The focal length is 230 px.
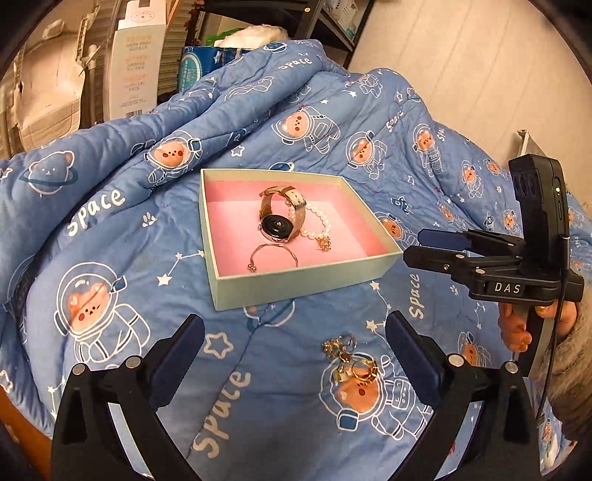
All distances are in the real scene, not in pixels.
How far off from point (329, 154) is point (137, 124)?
1.030 feet

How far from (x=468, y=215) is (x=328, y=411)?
0.643 m

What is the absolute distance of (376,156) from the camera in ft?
1.332

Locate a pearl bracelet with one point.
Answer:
(318, 224)

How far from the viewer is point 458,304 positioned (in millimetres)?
283

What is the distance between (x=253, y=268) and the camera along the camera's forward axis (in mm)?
222

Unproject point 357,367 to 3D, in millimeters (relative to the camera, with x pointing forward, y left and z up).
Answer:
(180, -56, -107)

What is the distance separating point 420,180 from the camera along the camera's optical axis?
48.4 cm

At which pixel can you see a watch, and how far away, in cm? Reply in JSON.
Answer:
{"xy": [279, 222], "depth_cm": 26.9}

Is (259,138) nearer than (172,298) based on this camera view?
No

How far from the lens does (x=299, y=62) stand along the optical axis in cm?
32.5

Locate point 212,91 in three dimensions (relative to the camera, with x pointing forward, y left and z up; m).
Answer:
(0.315, 0.148, 0.281)

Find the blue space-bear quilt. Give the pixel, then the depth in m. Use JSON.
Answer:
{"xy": [111, 229], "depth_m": 0.166}

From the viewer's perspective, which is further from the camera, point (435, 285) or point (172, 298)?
point (435, 285)

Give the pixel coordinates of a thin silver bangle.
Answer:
(273, 255)

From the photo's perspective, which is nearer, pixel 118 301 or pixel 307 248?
pixel 118 301

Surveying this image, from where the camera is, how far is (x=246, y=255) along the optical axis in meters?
0.232

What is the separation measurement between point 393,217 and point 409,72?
121.3 cm

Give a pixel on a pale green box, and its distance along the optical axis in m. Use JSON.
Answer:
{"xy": [296, 283], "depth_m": 0.191}

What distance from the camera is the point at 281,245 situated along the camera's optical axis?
254 millimetres

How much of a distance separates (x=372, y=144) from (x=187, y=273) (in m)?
0.396

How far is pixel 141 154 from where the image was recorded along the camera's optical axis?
0.210 meters
